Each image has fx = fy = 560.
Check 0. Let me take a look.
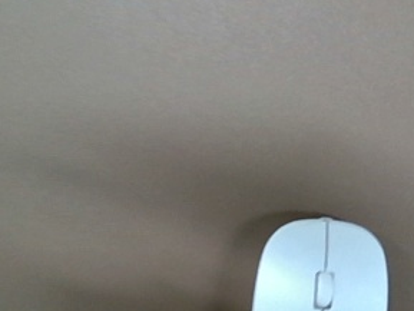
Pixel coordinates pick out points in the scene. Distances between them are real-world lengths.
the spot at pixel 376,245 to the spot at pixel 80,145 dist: 0.13 m.
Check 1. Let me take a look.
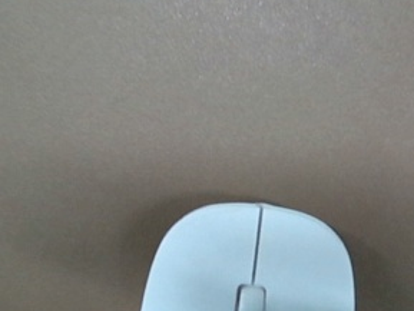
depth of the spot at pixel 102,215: 0.17 m.
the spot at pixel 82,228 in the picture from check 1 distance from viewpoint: 0.17 m.
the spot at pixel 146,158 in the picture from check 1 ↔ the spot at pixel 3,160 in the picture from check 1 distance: 0.04 m.
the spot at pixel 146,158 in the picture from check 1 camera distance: 0.17 m.
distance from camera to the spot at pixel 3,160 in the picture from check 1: 0.17 m.
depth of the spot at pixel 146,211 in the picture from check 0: 0.25 m.
